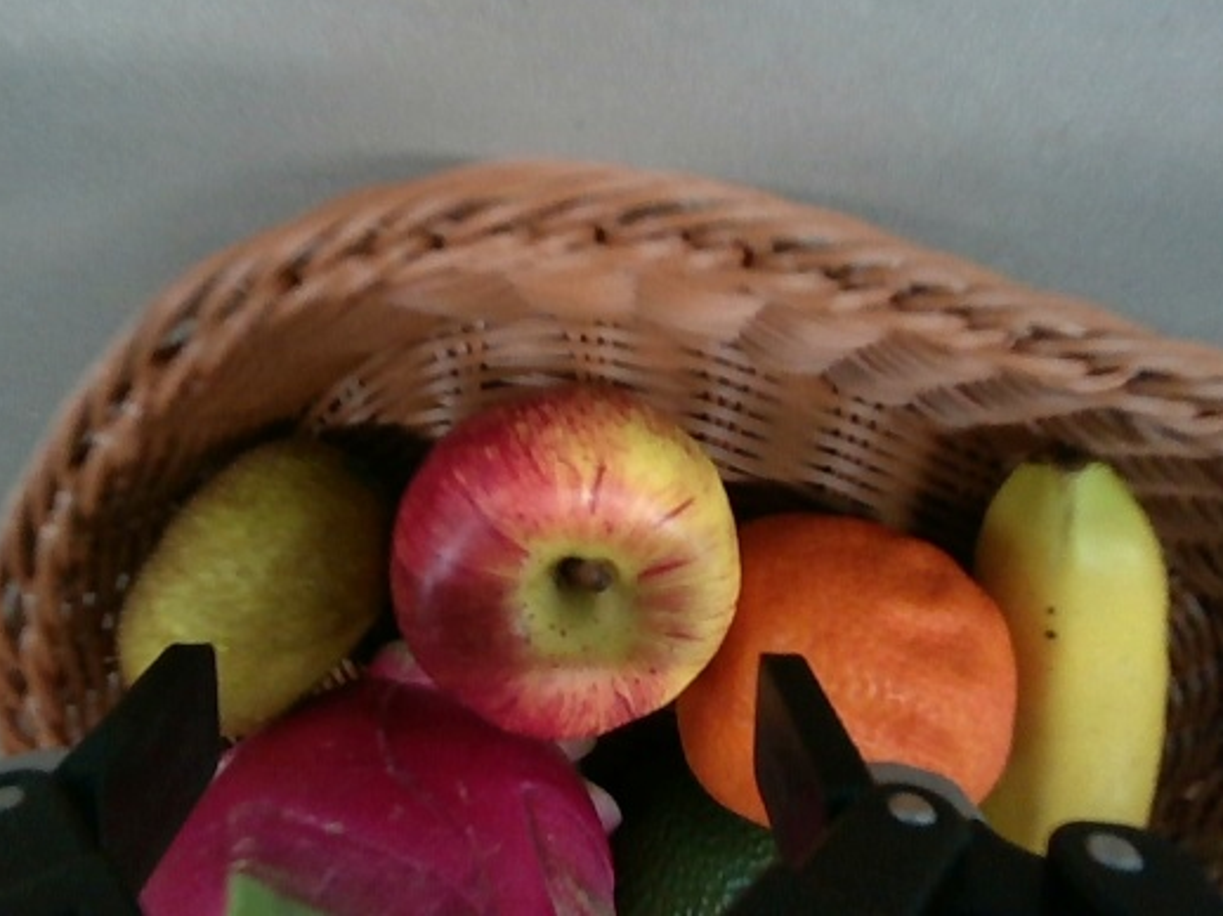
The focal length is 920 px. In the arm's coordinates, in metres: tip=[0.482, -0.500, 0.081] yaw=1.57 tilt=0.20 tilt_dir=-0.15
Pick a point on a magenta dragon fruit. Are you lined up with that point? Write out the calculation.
Magenta dragon fruit: pixel (386, 810)
Spot straight below the gripper: (492, 673)
Error right in the image ~ -0.020 m
Error up in the image ~ -0.024 m
Image right, in the arm's axes = (cos(yaw), sin(yaw)) = (cos(1.57), sin(1.57)) = (0.001, 1.000)
Image up, in the arm's axes = (-sin(yaw), cos(yaw)) = (-1.000, 0.001)
Move = error right * image right + error up * image up = -0.020 * (0.001, 1.000) + (-0.024) * (-1.000, 0.001) = (0.024, -0.020) m
Target = tip + move = (0.482, -0.500) + (0.024, -0.020) = (0.506, -0.520) m
Length of the move = sqrt(0.024**2 + (-0.020)**2) = 0.031 m
Lined up (within 0.02 m)? 0.031 >= 0.02, so no
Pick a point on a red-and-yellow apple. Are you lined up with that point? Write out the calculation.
Red-and-yellow apple: pixel (563, 560)
Spot straight below the gripper: (492, 673)
Error right in the image ~ 0.014 m
Error up in the image ~ 0.021 m
Image right, in the arm's axes = (cos(yaw), sin(yaw)) = (cos(1.57), sin(1.57)) = (0.001, 1.000)
Image up, in the arm's axes = (-sin(yaw), cos(yaw)) = (-1.000, 0.001)
Move = error right * image right + error up * image up = 0.014 * (0.001, 1.000) + 0.021 * (-1.000, 0.001) = (-0.021, 0.014) m
Target = tip + move = (0.482, -0.500) + (-0.021, 0.014) = (0.461, -0.486) m
Length of the move = sqrt((-0.021)**2 + 0.014**2) = 0.025 m
Lined up (within 0.02 m)? 0.025 >= 0.02, so no
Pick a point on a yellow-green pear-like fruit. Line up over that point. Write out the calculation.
Yellow-green pear-like fruit: pixel (256, 572)
Spot straight below the gripper: (492, 673)
Error right in the image ~ -0.046 m
Error up in the image ~ 0.016 m
Image right, in the arm's axes = (cos(yaw), sin(yaw)) = (cos(1.57), sin(1.57)) = (0.001, 1.000)
Image up, in the arm's axes = (-sin(yaw), cos(yaw)) = (-1.000, 0.001)
Move = error right * image right + error up * image up = -0.046 * (0.001, 1.000) + 0.016 * (-1.000, 0.001) = (-0.016, -0.046) m
Target = tip + move = (0.482, -0.500) + (-0.016, -0.046) = (0.466, -0.546) m
Length of the move = sqrt((-0.016)**2 + (-0.046)**2) = 0.049 m
Already lined up (within 0.02 m)? 0.049 >= 0.02, so no
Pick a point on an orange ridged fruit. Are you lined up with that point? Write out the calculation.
Orange ridged fruit: pixel (858, 657)
Spot straight below the gripper: (492, 673)
Error right in the image ~ 0.074 m
Error up in the image ~ -0.006 m
Image right, in the arm's axes = (cos(yaw), sin(yaw)) = (cos(1.57), sin(1.57)) = (0.001, 1.000)
Image up, in the arm's axes = (-sin(yaw), cos(yaw)) = (-1.000, 0.001)
Move = error right * image right + error up * image up = 0.074 * (0.001, 1.000) + (-0.006) * (-1.000, 0.001) = (0.006, 0.074) m
Target = tip + move = (0.482, -0.500) + (0.006, 0.074) = (0.488, -0.426) m
Length of the move = sqrt(0.006**2 + 0.074**2) = 0.074 m
Lined up (within 0.02 m)? 0.074 >= 0.02, so no
